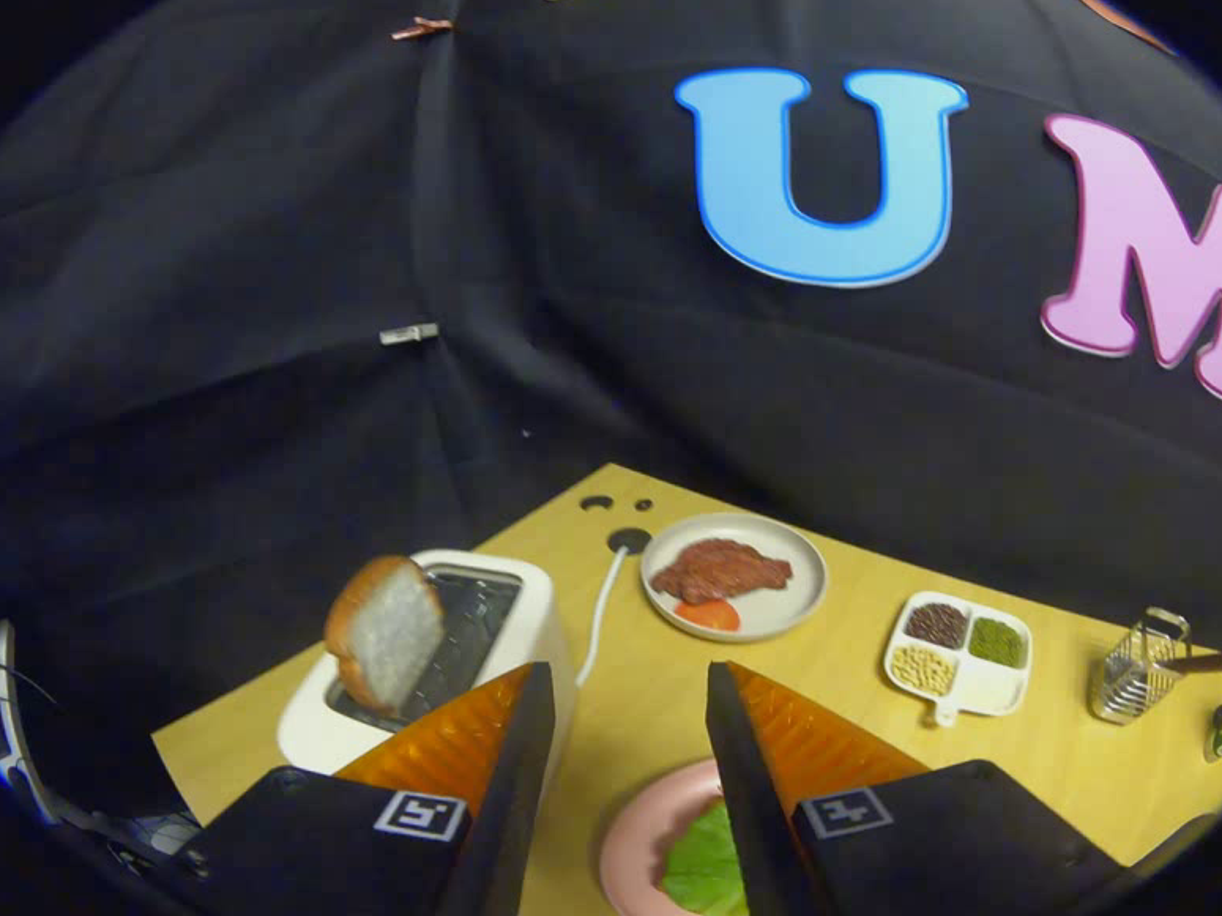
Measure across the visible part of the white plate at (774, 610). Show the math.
Actual size ≈ 20.5 cm
Edges: (640, 577), (827, 577)
Size in pixels = 827 − 640 = 187 px
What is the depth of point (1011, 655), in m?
0.388
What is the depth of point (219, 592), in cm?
62.2
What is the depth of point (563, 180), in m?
0.644
